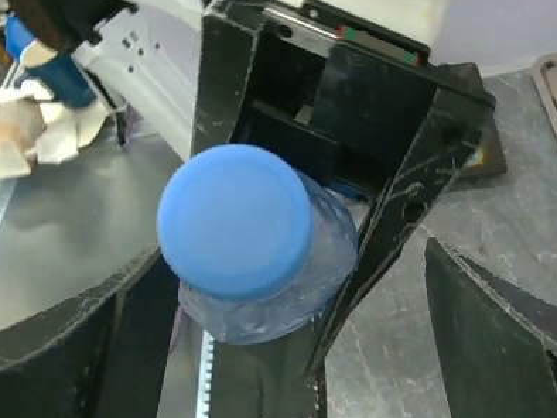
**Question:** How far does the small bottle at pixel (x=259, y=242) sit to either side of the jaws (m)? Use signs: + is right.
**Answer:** -0.008

